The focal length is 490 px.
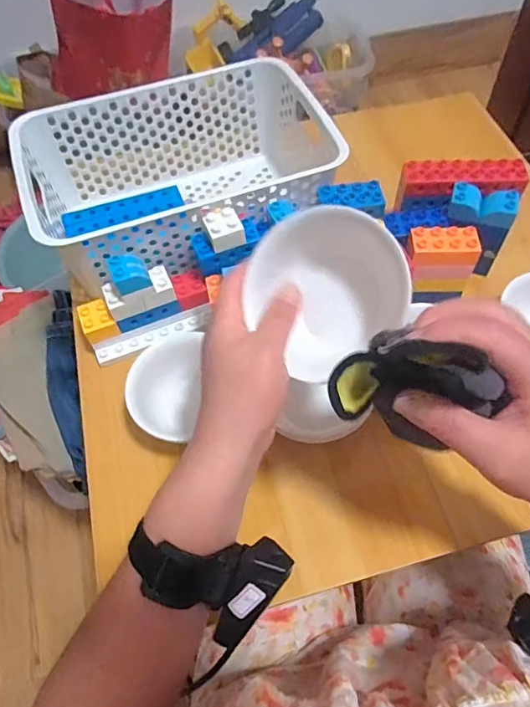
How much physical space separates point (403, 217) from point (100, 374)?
34.3 centimetres

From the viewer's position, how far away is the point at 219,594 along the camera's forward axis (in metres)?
0.299

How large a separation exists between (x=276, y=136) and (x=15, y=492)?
0.796 metres

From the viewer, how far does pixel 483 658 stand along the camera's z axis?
28.0 centimetres

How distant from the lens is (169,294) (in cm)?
48.4

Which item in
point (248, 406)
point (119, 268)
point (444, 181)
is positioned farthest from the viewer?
point (444, 181)

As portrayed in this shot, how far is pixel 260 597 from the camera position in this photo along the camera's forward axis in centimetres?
29.4

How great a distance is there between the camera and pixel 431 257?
468 mm

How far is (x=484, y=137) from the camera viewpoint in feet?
2.237

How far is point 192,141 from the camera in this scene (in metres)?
0.622

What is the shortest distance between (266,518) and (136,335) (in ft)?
0.748

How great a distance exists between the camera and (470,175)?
0.519 meters

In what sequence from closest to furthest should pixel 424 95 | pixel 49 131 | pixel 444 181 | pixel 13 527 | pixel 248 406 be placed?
pixel 248 406 < pixel 444 181 < pixel 49 131 < pixel 13 527 < pixel 424 95

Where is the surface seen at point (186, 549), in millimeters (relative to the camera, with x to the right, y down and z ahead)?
(-48, 120, 288)

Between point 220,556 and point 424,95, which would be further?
point 424,95

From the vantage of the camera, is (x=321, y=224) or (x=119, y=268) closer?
(x=321, y=224)

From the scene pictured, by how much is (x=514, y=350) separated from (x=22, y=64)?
4.464 ft

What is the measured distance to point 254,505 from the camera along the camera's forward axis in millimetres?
420

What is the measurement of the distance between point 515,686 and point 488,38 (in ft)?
5.875

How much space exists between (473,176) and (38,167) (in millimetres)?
461

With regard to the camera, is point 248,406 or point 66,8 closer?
point 248,406

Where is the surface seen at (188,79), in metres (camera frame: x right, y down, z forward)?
(-0.084, -0.303, 0.578)

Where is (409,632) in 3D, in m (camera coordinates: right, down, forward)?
(0.130, 0.251, 0.408)
